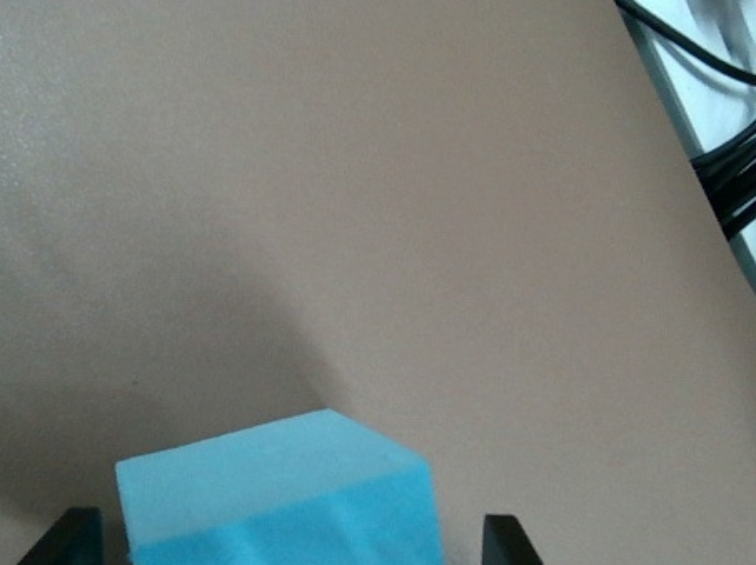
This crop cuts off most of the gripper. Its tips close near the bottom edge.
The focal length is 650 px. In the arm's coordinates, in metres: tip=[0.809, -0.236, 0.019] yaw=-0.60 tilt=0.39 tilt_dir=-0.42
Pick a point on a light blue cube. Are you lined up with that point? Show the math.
Light blue cube: pixel (282, 560)
Spot straight below the gripper: (293, 546)
Error right in the image ≈ -0.015 m
Error up in the image ≈ 0.014 m, ignoring height (the point only appears below the landing spot because of the viewpoint)
Image right, in the arm's axes = (cos(yaw), sin(yaw)) = (cos(-0.60), sin(-0.60)) = (0.825, -0.565)
Image up, in the arm's axes = (-sin(yaw), cos(yaw)) = (0.565, 0.825)
Move = error right × image right + error up × image up = -0.015 × (0.825, -0.565) + 0.014 × (0.565, 0.825) = (-0.004, 0.020) m
Goal = tip + move = (0.809, -0.236) + (-0.004, 0.020) = (0.805, -0.216) m
Distance to move = √((-0.004)² + 0.020²) = 0.02040 m
Lined up (within 0.02 m)? 0.02040 ≥ 0.02, so no
